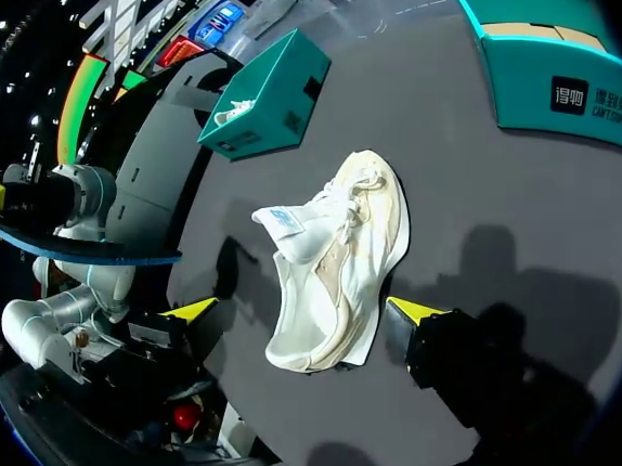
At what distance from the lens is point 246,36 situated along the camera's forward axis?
4361mm

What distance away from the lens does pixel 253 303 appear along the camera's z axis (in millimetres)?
440

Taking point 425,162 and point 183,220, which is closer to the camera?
point 425,162

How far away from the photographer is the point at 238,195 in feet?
2.012

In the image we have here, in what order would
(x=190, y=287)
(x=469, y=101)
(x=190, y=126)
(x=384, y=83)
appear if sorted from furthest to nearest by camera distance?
(x=190, y=126) → (x=190, y=287) → (x=384, y=83) → (x=469, y=101)

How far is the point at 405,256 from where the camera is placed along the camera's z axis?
268 millimetres

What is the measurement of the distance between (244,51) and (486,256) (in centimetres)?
611.9

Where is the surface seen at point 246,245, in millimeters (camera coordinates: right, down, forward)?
(-148, 29, 513)

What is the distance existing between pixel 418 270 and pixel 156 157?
260.8cm

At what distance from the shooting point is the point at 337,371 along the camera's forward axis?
27.8cm

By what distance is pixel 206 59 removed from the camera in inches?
80.01

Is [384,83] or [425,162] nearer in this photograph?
[425,162]

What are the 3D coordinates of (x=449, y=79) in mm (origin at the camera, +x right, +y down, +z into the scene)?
(235, -249, 267)

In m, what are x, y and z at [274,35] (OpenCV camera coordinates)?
(-0.732, -4.265, 3.554)

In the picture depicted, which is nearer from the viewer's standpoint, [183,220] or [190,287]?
[190,287]

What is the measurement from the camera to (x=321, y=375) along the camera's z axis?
292 mm

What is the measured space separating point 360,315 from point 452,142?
0.254m

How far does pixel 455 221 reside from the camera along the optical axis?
234 millimetres

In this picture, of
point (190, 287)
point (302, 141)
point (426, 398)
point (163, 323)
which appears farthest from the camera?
point (190, 287)

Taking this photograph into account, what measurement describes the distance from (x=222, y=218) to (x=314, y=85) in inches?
17.84

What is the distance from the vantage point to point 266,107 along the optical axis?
0.405 m

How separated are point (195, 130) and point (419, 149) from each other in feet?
8.699

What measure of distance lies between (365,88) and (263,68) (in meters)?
0.398
